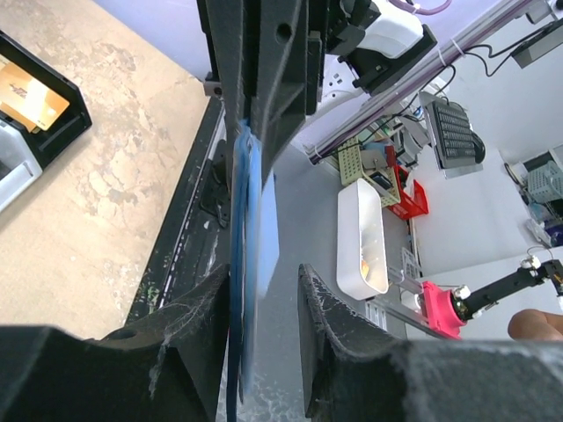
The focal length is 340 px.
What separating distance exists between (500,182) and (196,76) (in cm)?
278.9

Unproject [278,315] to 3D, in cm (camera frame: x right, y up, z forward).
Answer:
(-1.5, -19.6, 66.1)

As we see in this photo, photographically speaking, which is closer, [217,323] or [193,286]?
[217,323]

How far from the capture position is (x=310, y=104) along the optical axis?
219mm

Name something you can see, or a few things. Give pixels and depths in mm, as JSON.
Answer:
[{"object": "black tray", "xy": [77, 112], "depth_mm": 515}, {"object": "tan card", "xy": [31, 95], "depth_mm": 480}]

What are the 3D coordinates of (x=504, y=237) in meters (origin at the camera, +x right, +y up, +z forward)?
(1.658, -0.181, 2.571)

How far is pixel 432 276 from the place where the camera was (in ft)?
9.387

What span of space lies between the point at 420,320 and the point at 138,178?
0.829 m

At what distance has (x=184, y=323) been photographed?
8.2 cm

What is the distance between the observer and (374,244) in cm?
90.9

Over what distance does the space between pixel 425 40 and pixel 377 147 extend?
71.3 cm

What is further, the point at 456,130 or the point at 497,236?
the point at 497,236

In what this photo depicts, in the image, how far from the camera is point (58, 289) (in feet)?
1.440

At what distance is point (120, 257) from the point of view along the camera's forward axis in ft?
1.682

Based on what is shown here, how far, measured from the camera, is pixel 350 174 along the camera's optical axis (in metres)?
1.023

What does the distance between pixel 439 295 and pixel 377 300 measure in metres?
0.278

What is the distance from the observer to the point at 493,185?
2831mm
